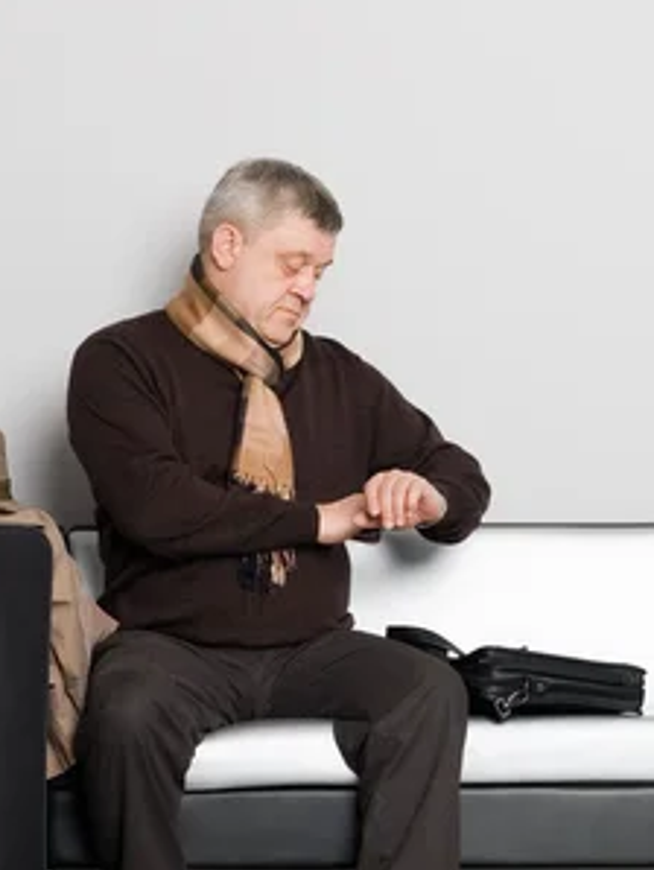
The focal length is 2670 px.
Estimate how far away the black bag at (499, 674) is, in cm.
385.4
